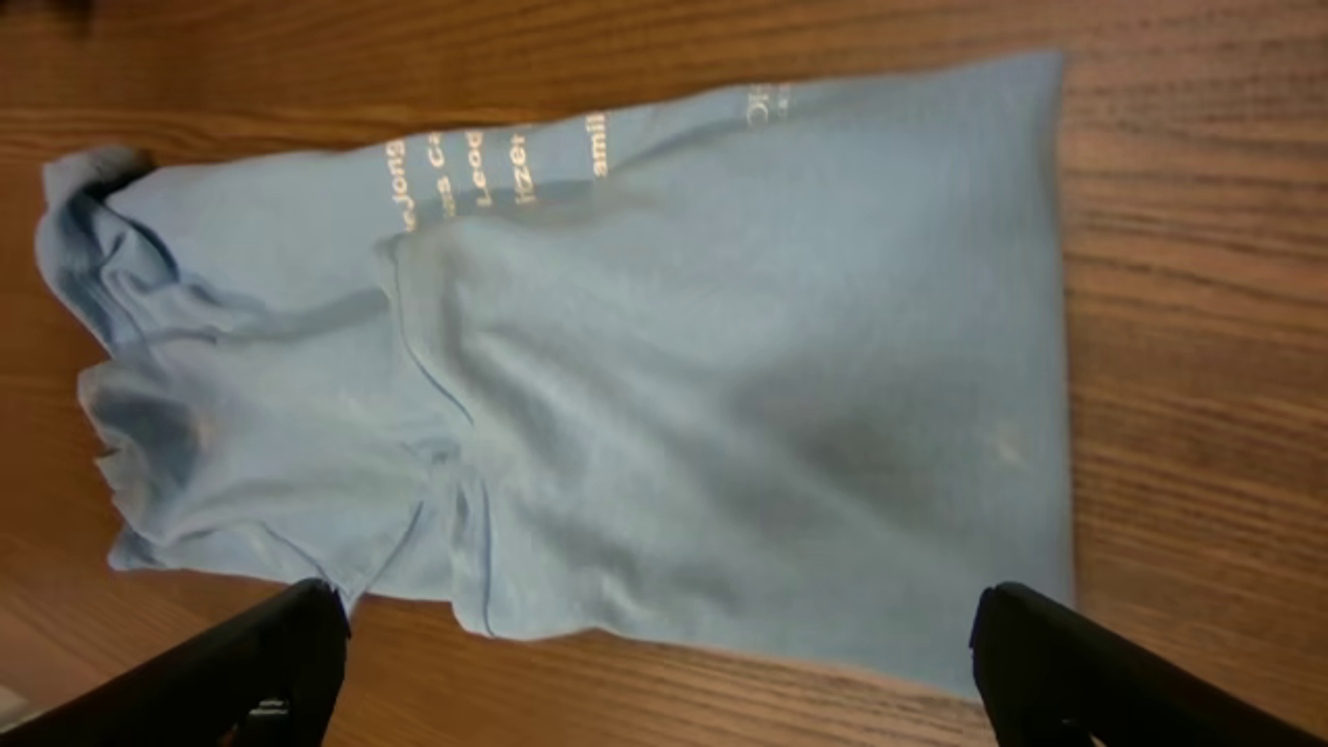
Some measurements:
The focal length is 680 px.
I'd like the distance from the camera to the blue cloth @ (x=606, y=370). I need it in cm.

Somewhere near 22.6 cm.

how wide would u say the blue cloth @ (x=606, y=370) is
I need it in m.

The blue cloth @ (x=606, y=370): about 0.179 m.

